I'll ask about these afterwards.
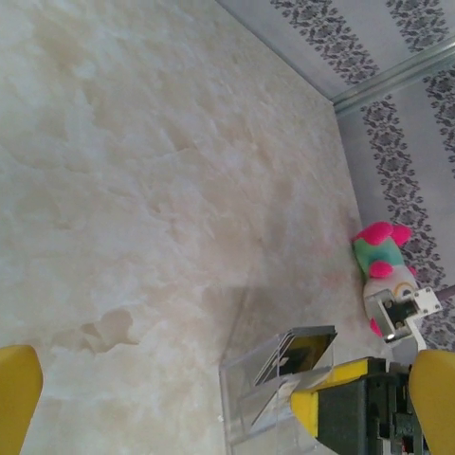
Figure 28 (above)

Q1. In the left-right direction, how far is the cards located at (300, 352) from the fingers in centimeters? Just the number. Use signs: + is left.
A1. -6.7

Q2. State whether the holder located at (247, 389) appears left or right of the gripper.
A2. right

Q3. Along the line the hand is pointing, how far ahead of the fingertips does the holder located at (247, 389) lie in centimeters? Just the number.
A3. 15.6

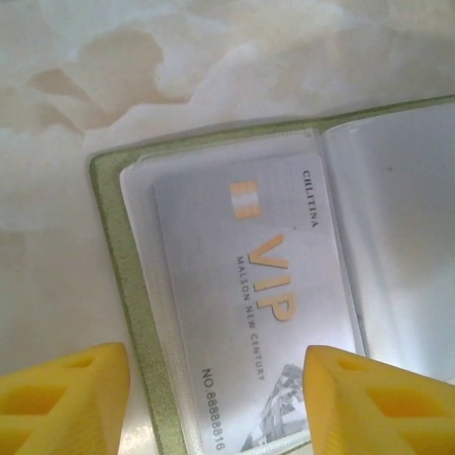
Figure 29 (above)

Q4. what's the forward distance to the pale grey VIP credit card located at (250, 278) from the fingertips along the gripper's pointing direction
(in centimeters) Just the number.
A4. 3.3

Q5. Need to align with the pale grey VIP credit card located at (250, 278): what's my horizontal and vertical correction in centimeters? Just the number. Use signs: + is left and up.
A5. [-1.1, 0.3]

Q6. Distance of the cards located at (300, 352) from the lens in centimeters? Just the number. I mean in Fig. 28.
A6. 32.9

